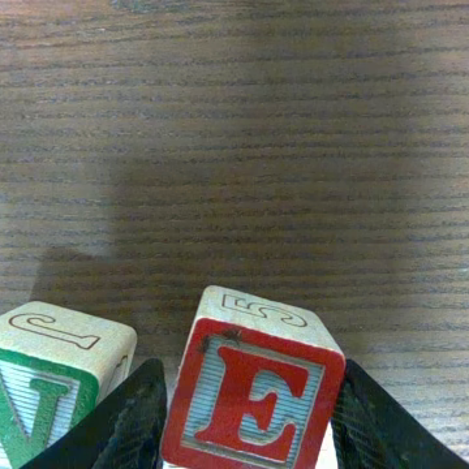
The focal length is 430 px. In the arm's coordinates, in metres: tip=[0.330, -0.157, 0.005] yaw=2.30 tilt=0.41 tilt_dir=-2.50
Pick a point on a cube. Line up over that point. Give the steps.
Cube: at (41, 362)
Going straight down, the gripper lands at: (241, 384)
Offset right in the image ≈ -0.037 m
Offset up in the image ≈ 0.011 m
Image right, in the arm's axes = (cos(yaw), sin(yaw)) = (cos(2.30), sin(2.30)) = (-0.666, 0.746)
Image up, in the arm's axes = (-sin(yaw), cos(yaw)) = (-0.746, -0.666)
Move = offset right · image right + offset up · image up = -0.037 · (-0.666, 0.746) + 0.011 · (-0.746, -0.666) = (0.016, -0.035) m
Goal = tip + move = (0.330, -0.157) + (0.016, -0.035) = (0.346, -0.192) m
Distance to move = √(0.016² + (-0.035)²) = 0.038 m
Lined up before the move (within 0.02 m)? 0.038 ≥ 0.02, so no
